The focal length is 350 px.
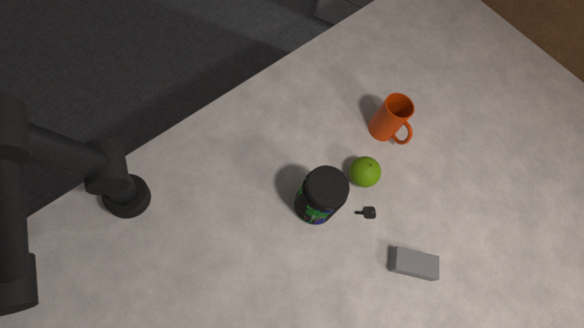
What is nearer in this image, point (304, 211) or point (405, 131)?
point (304, 211)

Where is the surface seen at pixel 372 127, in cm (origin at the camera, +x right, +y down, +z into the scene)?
(18.8, -8.6, 82.8)

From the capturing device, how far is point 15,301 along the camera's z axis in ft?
1.447

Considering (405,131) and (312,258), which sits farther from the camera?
(405,131)

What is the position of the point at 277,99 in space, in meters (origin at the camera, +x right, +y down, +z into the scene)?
(-0.035, -0.152, 0.842)

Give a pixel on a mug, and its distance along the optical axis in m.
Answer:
(390, 123), 0.773 m

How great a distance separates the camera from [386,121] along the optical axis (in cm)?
77.5

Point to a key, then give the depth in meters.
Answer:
(367, 212), 0.760 meters

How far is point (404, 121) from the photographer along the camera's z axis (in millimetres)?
764

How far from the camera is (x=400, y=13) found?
3.405ft

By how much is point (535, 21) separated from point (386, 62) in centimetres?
50.0

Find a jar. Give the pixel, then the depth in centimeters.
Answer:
(321, 194), 62.9 centimeters

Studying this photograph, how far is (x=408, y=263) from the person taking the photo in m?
0.698

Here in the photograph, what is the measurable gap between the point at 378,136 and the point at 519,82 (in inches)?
19.93

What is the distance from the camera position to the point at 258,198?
2.407 feet

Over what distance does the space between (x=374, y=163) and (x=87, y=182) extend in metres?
0.525

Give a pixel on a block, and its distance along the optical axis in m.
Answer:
[414, 263], 0.700 m

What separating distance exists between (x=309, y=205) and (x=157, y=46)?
1.347 metres

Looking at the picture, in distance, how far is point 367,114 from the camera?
0.869 meters

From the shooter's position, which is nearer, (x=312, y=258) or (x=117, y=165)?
(x=117, y=165)

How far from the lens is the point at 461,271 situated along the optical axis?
29.32 inches
